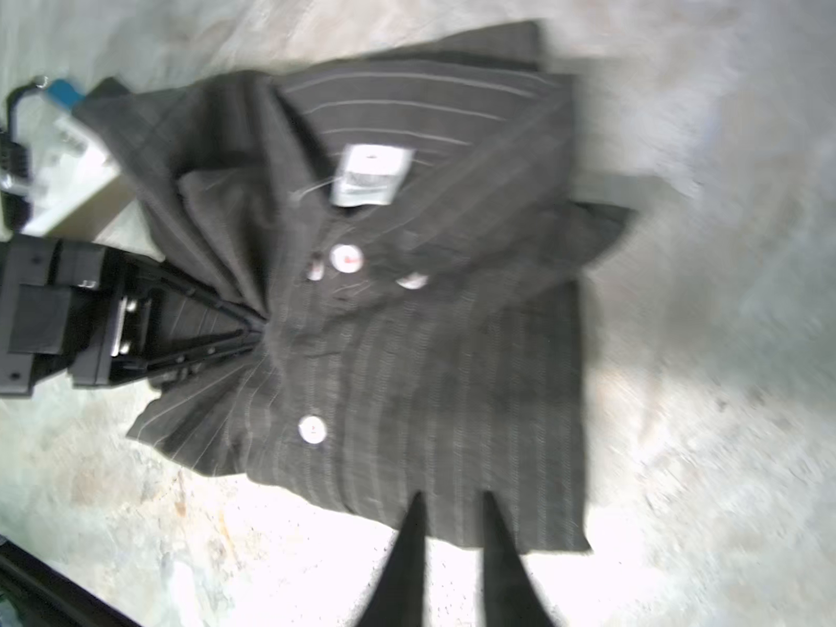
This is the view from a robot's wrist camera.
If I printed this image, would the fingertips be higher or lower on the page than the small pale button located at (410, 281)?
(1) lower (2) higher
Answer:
(1)
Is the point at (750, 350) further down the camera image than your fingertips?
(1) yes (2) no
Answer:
(2)
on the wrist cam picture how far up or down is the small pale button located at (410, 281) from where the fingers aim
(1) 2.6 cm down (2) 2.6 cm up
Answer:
(2)
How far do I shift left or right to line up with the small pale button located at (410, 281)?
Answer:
1.5 cm left
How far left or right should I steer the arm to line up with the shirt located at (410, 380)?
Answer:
1.6 cm left
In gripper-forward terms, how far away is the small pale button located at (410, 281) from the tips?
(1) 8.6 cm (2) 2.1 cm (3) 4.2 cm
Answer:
(1)
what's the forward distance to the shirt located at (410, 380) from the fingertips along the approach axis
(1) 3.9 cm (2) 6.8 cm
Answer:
(2)
